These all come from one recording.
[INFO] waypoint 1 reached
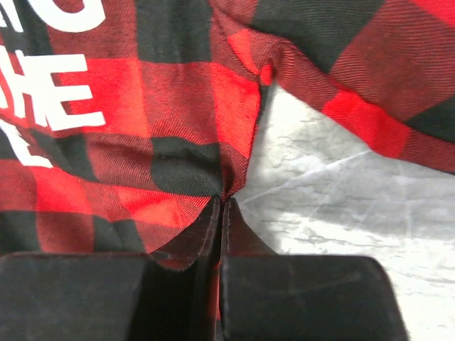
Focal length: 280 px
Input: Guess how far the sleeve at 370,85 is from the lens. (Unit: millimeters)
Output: Roughly 106 millimeters.
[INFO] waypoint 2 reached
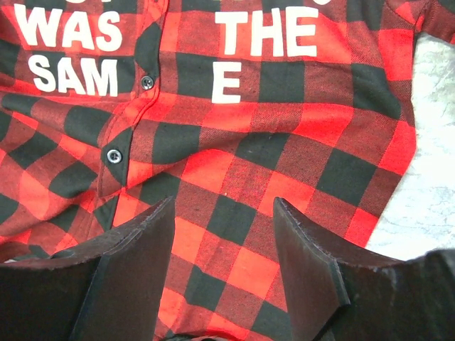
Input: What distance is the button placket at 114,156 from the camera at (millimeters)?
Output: Roughly 237 millimeters.
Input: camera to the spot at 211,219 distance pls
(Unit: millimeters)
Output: Roughly 270 millimeters.
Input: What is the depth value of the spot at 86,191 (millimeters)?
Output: Roughly 267 millimeters.
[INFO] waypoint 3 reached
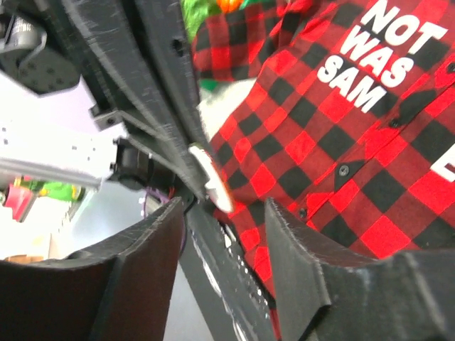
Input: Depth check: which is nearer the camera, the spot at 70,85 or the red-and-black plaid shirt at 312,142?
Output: The spot at 70,85.
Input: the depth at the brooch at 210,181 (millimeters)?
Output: Roughly 155 millimeters.
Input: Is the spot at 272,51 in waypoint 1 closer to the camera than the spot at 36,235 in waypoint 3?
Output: Yes.
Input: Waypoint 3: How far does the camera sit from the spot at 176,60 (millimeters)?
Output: Roughly 149 millimeters.
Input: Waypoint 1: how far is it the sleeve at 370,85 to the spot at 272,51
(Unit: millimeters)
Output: Roughly 39 millimeters.
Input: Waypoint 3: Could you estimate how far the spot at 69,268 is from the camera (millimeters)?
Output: Roughly 49 millimeters.
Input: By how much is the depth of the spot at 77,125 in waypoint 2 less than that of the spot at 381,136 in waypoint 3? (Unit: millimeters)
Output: 99 millimeters.
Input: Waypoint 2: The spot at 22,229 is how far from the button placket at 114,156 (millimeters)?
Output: Roughly 156 millimeters.
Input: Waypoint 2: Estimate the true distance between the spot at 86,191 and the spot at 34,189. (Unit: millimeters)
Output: Roughly 62 millimeters.
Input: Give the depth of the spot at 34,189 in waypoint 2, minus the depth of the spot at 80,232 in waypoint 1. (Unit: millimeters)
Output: 80 millimeters.
